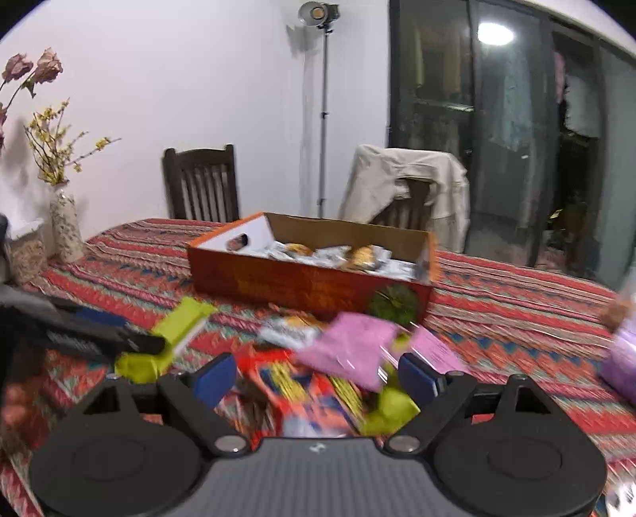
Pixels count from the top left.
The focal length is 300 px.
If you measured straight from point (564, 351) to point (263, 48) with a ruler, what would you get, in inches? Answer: It's about 66in.
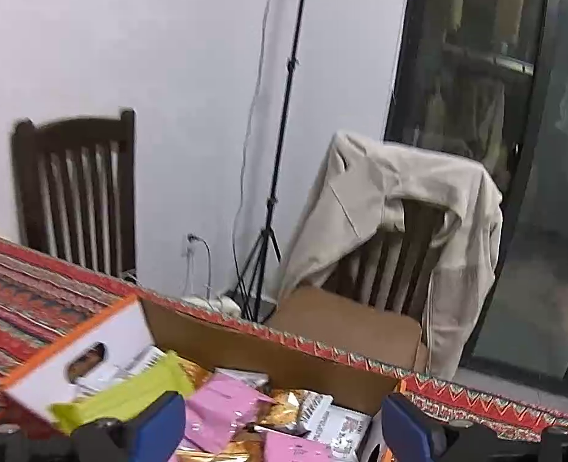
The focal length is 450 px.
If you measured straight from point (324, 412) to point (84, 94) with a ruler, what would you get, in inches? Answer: It's about 37in.
